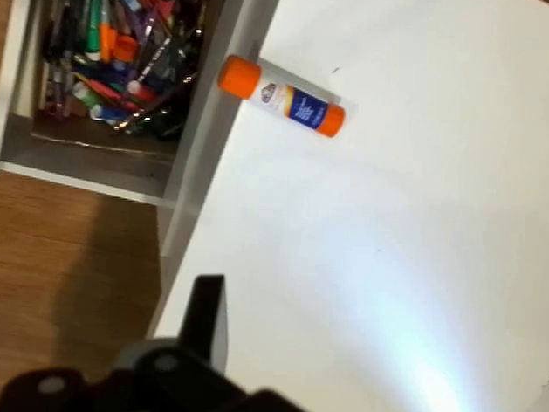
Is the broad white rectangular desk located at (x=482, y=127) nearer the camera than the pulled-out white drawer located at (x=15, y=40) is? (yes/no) yes
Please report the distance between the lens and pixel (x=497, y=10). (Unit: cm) 51.8 centimetres
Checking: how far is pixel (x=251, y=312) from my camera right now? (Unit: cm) 62.4 centimetres
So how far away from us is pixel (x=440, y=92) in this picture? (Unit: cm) 54.5 centimetres
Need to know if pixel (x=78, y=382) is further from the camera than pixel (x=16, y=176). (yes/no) no
